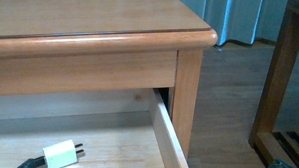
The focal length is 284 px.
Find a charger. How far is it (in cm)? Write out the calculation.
Position in the image: (59, 154)
Opposite edges: (60, 142), (68, 166)
Size in pixels = sqrt((68 - 60)^2 + (166 - 142)^2) = 25 px
Actual size ≈ 3.9 cm
Depth = focal length * actual size / size in pixels = 284 * 3.9 / 25 = 44.3 cm
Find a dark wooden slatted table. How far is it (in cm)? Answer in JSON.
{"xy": [281, 64], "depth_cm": 79.4}
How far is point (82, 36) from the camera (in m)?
0.376
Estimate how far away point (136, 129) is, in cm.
51.9
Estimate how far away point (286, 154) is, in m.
0.834
